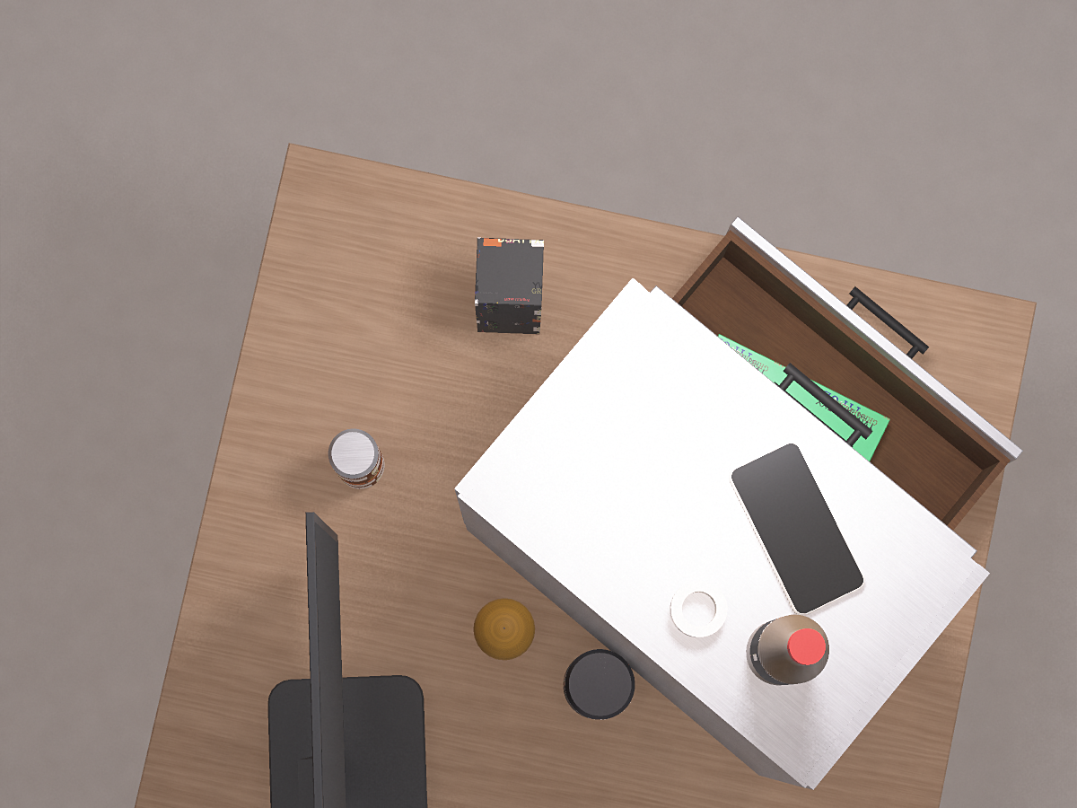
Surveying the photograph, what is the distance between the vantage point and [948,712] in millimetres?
2741

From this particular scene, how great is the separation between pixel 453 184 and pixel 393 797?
682 millimetres

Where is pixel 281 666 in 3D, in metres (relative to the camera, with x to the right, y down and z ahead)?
(-0.282, 0.288, 2.740)

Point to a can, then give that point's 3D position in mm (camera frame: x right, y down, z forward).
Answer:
(356,459), at (-191, 58, 2634)

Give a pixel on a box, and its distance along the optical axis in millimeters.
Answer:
[509,285], 2589 millimeters

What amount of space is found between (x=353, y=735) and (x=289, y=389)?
0.39 metres

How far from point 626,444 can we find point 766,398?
13.8cm

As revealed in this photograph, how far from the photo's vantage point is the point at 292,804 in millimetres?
2712

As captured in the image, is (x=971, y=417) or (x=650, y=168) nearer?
(x=971, y=417)

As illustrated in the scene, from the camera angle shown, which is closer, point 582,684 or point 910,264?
point 582,684

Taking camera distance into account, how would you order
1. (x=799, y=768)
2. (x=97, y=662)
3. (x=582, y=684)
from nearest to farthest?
1. (x=799, y=768)
2. (x=582, y=684)
3. (x=97, y=662)

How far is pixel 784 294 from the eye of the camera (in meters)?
2.72

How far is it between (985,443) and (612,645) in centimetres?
45.3

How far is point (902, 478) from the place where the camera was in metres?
2.75

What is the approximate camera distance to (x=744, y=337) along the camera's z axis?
9.095 ft

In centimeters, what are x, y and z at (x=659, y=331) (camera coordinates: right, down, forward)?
(11.3, -6.8, 234.3)

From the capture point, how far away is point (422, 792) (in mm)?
2715

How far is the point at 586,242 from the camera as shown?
280.0 cm

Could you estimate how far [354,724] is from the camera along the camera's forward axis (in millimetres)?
2723
